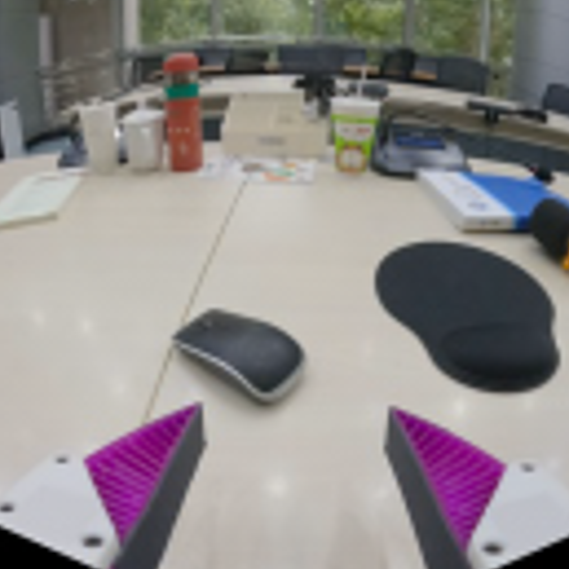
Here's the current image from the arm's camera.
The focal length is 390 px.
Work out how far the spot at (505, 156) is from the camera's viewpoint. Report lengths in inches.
74.3 inches
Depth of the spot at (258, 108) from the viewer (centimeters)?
79.9 centimeters
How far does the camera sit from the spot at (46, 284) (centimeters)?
39.5 centimeters
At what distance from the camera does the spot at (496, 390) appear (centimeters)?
27.7 centimeters
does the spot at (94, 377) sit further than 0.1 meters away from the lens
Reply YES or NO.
YES
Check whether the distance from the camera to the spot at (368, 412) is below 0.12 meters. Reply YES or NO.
NO
